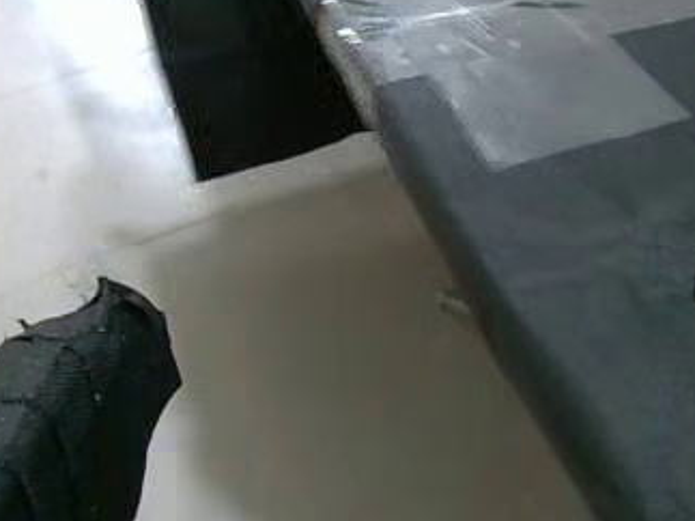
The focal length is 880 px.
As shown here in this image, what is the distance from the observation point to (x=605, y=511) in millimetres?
151

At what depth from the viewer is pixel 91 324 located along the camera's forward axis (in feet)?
0.303

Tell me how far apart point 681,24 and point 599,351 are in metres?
0.122

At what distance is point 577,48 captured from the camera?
0.239 meters

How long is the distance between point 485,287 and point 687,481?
0.060m

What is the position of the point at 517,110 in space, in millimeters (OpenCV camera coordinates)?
(44, -39, 224)

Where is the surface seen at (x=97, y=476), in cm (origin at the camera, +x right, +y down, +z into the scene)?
(-2.3, 2.0, 8.5)

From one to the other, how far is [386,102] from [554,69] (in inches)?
1.84

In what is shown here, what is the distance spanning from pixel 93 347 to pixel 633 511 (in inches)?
3.79

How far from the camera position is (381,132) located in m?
0.243

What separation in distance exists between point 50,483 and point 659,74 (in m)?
0.195

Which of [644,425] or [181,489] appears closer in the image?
[644,425]

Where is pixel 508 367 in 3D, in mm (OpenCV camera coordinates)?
(33, 22, 179)

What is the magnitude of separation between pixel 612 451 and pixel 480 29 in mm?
146

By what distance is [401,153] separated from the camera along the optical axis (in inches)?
8.98

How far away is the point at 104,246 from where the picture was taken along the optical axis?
1.189 meters

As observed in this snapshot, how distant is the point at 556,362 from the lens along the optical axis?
0.545 feet

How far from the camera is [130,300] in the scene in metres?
0.101

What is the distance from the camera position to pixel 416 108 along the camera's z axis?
231 millimetres
